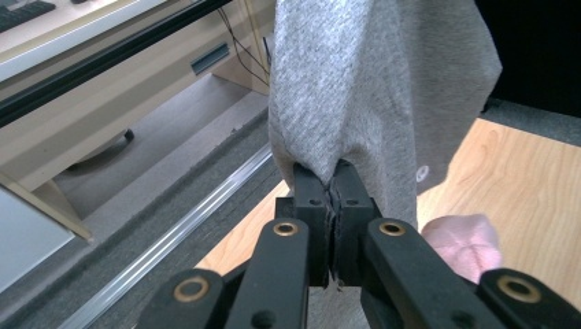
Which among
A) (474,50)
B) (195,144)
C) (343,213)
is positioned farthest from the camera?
(195,144)

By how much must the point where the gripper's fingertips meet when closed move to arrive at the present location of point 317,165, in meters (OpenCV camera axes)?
(-0.001, -0.007, -0.019)

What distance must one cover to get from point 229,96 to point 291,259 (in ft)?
6.03

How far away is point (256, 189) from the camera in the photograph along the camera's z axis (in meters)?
1.29

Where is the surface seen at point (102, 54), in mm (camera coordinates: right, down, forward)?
(-492, -288, 767)

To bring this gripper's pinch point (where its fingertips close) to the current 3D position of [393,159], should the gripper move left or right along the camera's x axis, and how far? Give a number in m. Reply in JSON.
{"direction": "right", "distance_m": 0.039}

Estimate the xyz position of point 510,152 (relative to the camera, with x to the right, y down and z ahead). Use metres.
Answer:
(0.351, -0.019, 0.472)

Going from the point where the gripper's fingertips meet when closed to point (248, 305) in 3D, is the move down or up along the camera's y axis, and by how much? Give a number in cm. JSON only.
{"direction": "down", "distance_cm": 1.6}

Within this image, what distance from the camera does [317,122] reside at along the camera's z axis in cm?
9.1

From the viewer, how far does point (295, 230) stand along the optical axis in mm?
69

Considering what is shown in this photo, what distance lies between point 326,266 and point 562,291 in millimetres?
404

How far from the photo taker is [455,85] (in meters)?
0.17

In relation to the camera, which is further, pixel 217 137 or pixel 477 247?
pixel 217 137

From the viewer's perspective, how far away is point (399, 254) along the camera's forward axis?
6.1 cm

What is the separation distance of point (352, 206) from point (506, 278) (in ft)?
0.11

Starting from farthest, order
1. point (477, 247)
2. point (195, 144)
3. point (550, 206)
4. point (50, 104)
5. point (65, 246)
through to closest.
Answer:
point (195, 144) > point (65, 246) > point (50, 104) > point (550, 206) > point (477, 247)

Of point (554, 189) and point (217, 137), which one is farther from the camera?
point (217, 137)

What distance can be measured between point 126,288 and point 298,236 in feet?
4.18

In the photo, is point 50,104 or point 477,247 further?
point 50,104

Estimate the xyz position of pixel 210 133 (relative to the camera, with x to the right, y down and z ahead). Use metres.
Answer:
(-0.434, -0.167, 1.598)

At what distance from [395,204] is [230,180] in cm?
123.0

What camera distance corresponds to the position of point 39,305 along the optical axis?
1.11 metres

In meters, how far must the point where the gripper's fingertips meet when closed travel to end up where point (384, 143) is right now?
0.04

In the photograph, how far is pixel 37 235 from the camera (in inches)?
43.65

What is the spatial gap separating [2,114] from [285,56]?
0.87 m

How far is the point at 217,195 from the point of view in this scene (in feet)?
4.29

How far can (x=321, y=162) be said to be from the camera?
3.71 inches
